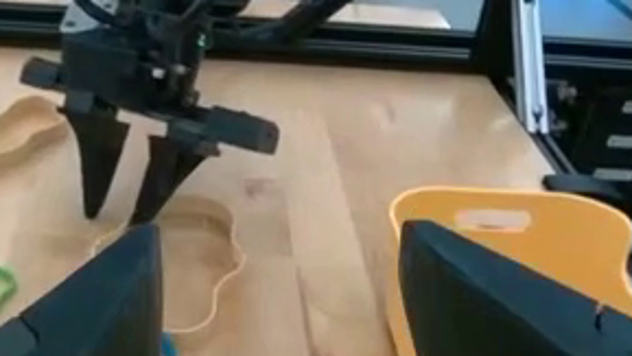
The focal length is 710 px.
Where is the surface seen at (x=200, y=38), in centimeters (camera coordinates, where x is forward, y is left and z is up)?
(43.2, 7.3, 8.7)

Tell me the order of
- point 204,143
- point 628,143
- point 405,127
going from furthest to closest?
point 628,143, point 405,127, point 204,143

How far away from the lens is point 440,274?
94mm

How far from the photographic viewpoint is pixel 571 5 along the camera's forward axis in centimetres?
328.1

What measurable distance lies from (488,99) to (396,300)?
333 millimetres

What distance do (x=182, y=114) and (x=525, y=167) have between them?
321 mm

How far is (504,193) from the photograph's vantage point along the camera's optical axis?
441mm

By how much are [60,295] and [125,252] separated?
0.015m

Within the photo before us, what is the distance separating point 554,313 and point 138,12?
1.253 feet

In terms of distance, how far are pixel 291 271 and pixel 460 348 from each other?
0.385 metres

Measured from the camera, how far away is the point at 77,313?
7.4cm

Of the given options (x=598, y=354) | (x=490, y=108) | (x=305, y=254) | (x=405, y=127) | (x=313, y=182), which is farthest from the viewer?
(x=490, y=108)

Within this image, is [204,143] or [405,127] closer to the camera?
[204,143]

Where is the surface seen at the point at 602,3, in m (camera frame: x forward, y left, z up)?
(3.359, -1.277, 0.799)

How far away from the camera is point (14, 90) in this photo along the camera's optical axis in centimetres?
60.3

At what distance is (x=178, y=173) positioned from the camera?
459 mm

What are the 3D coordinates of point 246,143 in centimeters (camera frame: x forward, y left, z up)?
(42.7, 4.3, 2.1)

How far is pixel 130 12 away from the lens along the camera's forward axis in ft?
1.373

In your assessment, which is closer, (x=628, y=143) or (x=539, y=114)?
(x=539, y=114)

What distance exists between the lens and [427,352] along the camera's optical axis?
100mm

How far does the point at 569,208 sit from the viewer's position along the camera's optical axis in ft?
1.468

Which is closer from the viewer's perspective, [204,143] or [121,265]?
[121,265]

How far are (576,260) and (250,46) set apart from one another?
388mm
